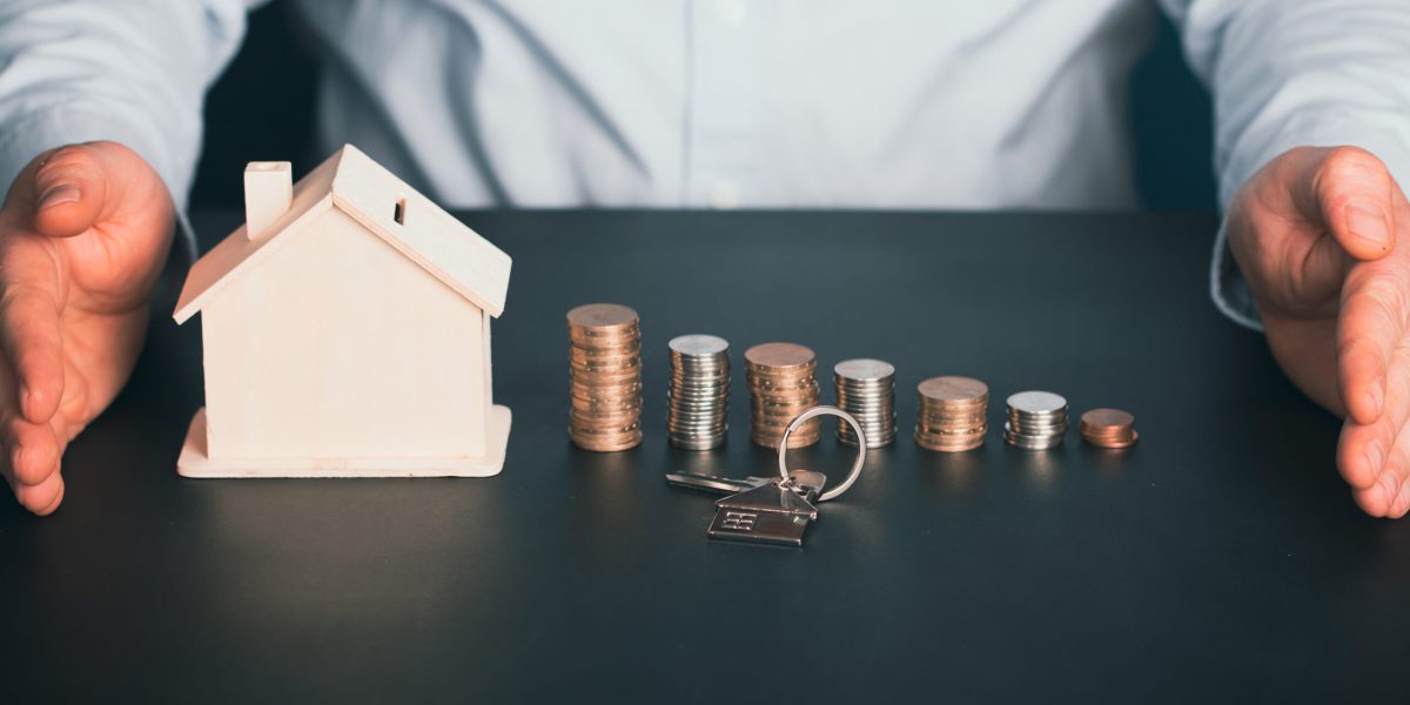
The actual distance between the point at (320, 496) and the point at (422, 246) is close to 86 millimetres.
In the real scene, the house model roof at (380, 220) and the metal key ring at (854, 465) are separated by 171 millimetres, point to point.
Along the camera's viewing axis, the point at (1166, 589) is 608 millimetres out.
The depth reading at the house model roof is 665 millimetres.
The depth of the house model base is 683 millimetres.
